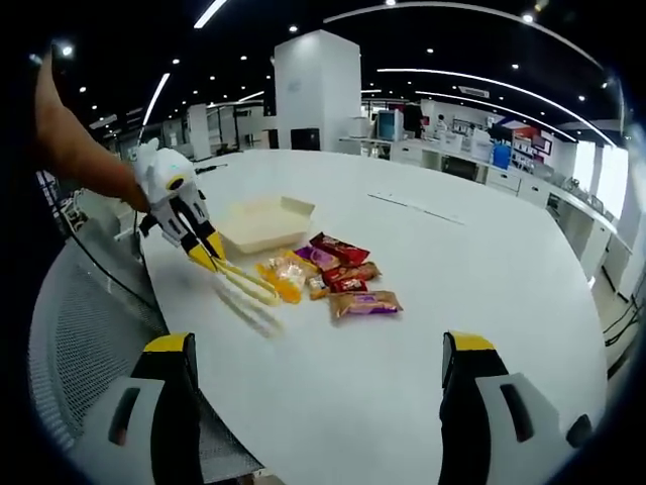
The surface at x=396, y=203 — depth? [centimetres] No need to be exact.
55 centimetres.
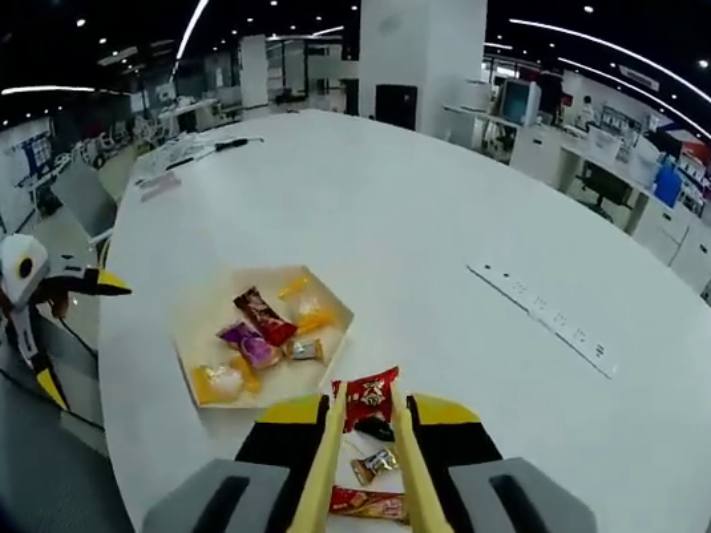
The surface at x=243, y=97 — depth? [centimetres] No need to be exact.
495 centimetres.
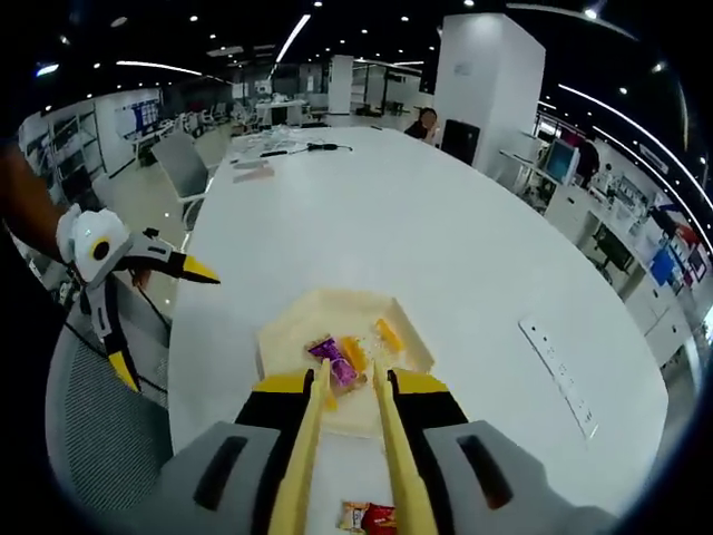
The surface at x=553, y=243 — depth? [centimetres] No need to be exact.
58 centimetres.
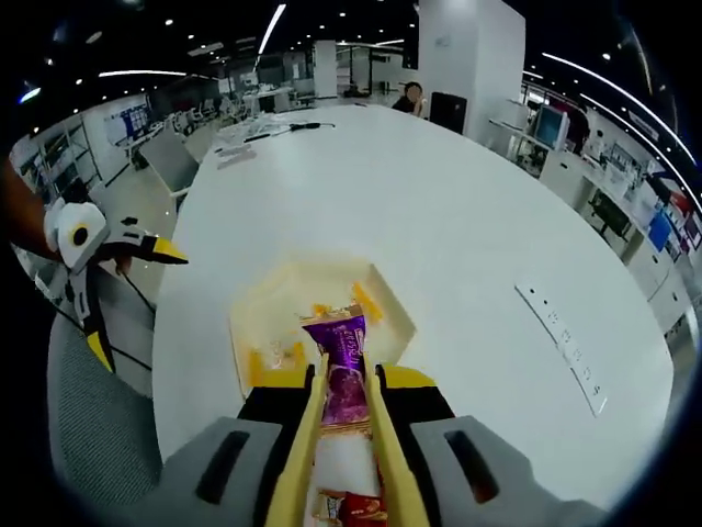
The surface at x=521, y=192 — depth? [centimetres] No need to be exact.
54 centimetres.
